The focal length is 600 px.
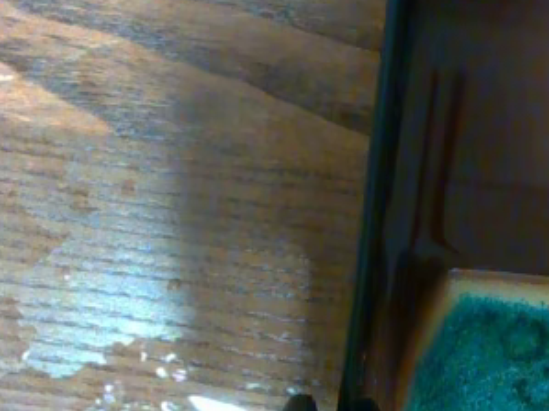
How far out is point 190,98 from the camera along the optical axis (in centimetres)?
13.1

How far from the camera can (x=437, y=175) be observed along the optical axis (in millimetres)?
121

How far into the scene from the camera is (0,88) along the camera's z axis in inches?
5.28

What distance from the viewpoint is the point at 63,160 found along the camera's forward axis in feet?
0.44

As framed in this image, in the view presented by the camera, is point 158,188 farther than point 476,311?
Yes

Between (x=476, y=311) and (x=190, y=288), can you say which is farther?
(x=190, y=288)

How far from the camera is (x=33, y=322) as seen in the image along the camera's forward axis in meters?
0.14

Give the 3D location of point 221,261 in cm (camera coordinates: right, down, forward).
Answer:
(-1.1, 1.2, 13.4)

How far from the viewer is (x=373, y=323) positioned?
0.13 metres

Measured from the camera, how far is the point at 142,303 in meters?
0.14

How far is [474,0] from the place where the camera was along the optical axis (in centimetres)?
11.6

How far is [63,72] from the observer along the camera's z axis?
5.23 inches

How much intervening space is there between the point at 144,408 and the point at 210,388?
0.02 metres

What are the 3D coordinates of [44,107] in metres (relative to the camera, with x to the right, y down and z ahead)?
(-0.049, -0.021, 0.134)

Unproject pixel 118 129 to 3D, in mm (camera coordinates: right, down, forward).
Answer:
(-33, -16, 133)

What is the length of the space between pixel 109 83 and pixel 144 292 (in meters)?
0.05

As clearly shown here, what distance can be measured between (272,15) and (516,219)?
6.7cm

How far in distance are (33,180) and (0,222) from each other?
0.039 ft

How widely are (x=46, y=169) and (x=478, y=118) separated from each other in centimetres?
9.3

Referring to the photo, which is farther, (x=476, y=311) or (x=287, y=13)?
(x=287, y=13)

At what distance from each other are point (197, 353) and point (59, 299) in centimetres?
3.3
